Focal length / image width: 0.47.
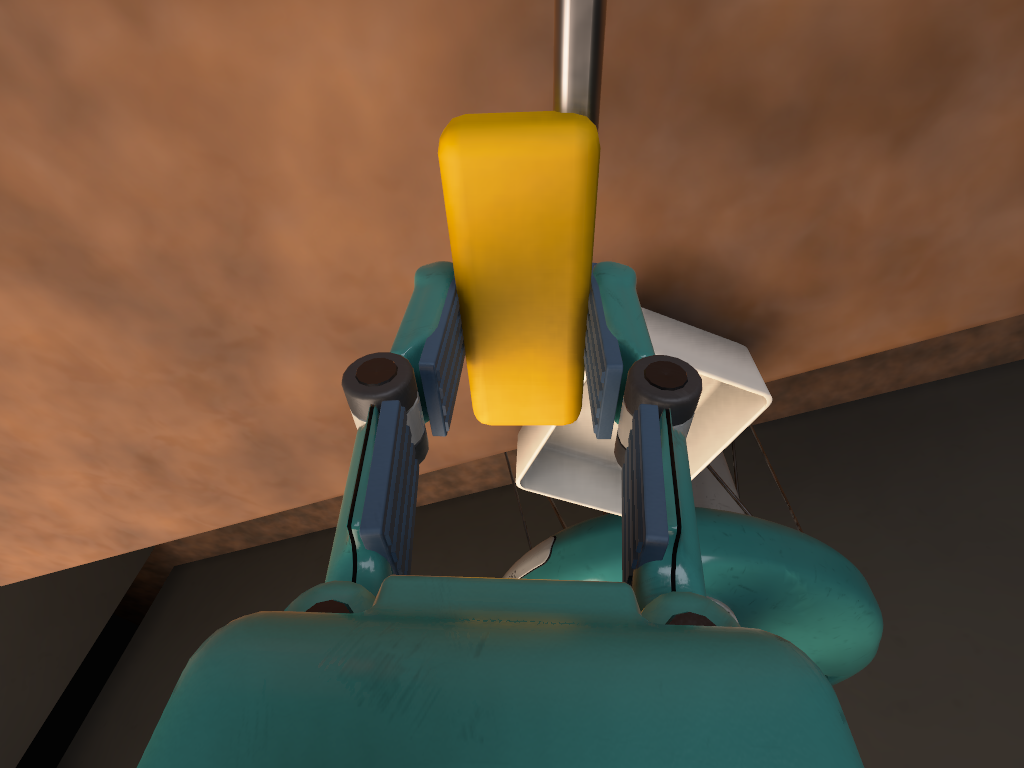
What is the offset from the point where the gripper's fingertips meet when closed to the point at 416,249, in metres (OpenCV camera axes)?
(-0.053, -0.056, 0.127)

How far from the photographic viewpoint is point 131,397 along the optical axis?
347mm

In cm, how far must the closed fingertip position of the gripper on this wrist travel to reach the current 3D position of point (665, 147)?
14.3

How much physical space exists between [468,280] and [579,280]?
0.027 m

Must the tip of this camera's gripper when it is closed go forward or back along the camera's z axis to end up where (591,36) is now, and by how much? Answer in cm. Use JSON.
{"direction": "back", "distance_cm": 3.9}

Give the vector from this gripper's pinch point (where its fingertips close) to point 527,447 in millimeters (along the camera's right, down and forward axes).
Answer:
(7, 55, 180)

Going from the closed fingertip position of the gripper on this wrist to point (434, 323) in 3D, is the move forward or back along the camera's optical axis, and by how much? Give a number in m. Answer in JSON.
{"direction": "back", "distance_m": 0.019}

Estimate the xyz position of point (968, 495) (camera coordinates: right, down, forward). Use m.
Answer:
(1.061, 0.259, 1.160)

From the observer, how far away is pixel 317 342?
307mm

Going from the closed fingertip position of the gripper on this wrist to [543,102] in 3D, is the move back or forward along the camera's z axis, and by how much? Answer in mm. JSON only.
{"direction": "forward", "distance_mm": 78}

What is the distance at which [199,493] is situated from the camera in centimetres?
42.1

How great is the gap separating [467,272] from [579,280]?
1.08 inches

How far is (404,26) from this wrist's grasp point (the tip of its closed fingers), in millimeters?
149

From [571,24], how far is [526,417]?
0.325ft

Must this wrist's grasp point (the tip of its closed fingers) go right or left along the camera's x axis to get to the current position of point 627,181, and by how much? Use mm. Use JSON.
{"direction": "right", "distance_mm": 51}

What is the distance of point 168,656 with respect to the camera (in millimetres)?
1909

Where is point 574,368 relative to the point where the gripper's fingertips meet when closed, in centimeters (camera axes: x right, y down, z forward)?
(1.4, 1.1, 0.6)

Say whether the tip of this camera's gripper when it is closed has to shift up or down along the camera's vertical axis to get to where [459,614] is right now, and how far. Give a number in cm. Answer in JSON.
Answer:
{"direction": "down", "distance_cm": 4.2}

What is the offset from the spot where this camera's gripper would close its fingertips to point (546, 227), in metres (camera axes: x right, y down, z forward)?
(0.005, -0.020, -0.023)

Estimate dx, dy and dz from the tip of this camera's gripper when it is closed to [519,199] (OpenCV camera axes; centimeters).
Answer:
(-0.2, -2.5, -2.7)
